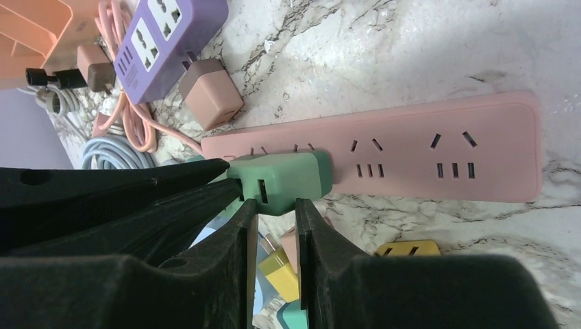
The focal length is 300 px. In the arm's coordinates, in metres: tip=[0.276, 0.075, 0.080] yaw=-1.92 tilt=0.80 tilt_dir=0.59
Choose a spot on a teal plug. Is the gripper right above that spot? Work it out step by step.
Teal plug: at (277, 177)
Going straight down, the gripper lands at: (279, 203)
Error right in the picture ≈ 0.001 m
Error up in the picture ≈ 0.015 m
Picture right, in the arm's axes = (cos(yaw), sin(yaw)) = (cos(-1.92), sin(-1.92)) = (-0.342, -0.940)
Picture up, in the arm's axes = (-sin(yaw), cos(yaw)) = (0.940, -0.342)
Move = error right · picture right + error up · picture up = 0.001 · (-0.342, -0.940) + 0.015 · (0.940, -0.342) = (0.014, -0.006) m
Target = tip + move = (0.276, 0.075) + (0.014, -0.006) = (0.290, 0.069) m
Distance to move = √(0.014² + (-0.006)²) = 0.015 m
Lined up (within 0.02 m)? 0.015 < 0.02, so yes
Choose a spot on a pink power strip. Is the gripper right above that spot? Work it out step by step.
Pink power strip: at (451, 149)
Going straight down, the gripper lands at: (279, 203)
Error right in the picture ≈ 0.064 m
Error up in the picture ≈ 0.032 m
Picture right, in the arm's axes = (cos(yaw), sin(yaw)) = (cos(-1.92), sin(-1.92)) = (-0.342, -0.940)
Picture up, in the arm's axes = (-sin(yaw), cos(yaw)) = (0.940, -0.342)
Move = error right · picture right + error up · picture up = 0.064 · (-0.342, -0.940) + 0.032 · (0.940, -0.342) = (0.008, -0.071) m
Target = tip + move = (0.276, 0.075) + (0.008, -0.071) = (0.284, 0.004) m
Distance to move = √(0.008² + (-0.071)²) = 0.071 m
Lined up (within 0.02 m)? 0.071 ≥ 0.02, so no
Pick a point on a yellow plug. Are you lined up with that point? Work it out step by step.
Yellow plug: at (408, 246)
Going straight down, the gripper lands at: (279, 203)
Error right in the picture ≈ 0.050 m
Error up in the picture ≈ -0.044 m
Picture right, in the arm's axes = (cos(yaw), sin(yaw)) = (cos(-1.92), sin(-1.92)) = (-0.342, -0.940)
Picture up, in the arm's axes = (-sin(yaw), cos(yaw)) = (0.940, -0.342)
Move = error right · picture right + error up · picture up = 0.050 · (-0.342, -0.940) + (-0.044) · (0.940, -0.342) = (-0.058, -0.032) m
Target = tip + move = (0.276, 0.075) + (-0.058, -0.032) = (0.218, 0.043) m
Distance to move = √((-0.058)² + (-0.032)²) = 0.066 m
Lined up (within 0.02 m)? 0.066 ≥ 0.02, so no
